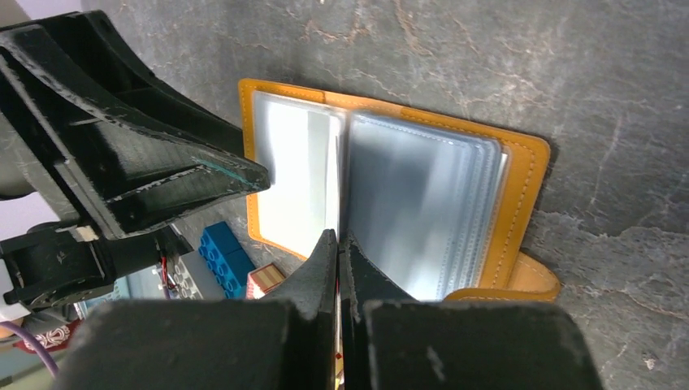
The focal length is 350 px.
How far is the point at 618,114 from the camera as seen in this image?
0.322ft

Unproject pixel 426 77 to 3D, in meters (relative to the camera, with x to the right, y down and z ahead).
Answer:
(0.033, -0.046, 0.137)

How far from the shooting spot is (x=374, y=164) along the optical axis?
0.516 ft

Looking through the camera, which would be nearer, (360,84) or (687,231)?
(687,231)

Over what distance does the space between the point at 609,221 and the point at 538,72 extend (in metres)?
0.05

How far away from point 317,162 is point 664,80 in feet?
0.43

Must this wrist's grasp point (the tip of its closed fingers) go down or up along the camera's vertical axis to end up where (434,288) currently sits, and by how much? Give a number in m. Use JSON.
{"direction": "down", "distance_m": 0.023}

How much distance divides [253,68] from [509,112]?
0.16 meters

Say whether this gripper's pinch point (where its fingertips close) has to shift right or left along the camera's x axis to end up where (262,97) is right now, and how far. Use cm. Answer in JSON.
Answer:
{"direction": "left", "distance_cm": 4.2}

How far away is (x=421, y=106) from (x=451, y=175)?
0.102ft

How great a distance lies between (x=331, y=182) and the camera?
17.5 centimetres

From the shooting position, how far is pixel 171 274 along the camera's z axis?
1.474 ft

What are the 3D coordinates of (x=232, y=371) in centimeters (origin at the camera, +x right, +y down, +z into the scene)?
(-1.0, 1.5, 3.1)

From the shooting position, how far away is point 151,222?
188 millimetres

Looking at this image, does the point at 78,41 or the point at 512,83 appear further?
the point at 78,41

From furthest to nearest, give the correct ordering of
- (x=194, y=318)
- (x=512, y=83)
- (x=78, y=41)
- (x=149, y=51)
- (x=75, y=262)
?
(x=75, y=262) → (x=149, y=51) → (x=78, y=41) → (x=512, y=83) → (x=194, y=318)

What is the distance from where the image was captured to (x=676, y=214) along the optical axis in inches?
3.75

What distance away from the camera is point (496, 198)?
12.4 centimetres

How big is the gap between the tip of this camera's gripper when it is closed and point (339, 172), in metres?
0.04

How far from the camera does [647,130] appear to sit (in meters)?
0.10

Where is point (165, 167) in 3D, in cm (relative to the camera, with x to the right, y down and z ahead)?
(-9.2, -1.5, 18.1)

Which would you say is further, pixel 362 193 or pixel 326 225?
pixel 326 225

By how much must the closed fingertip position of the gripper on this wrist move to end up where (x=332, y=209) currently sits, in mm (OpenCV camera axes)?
(-4, -10, 31)

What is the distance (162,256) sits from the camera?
43.7 cm

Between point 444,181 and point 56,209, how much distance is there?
182 millimetres

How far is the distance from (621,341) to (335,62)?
156 mm

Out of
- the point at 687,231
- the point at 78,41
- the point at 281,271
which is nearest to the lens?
the point at 687,231
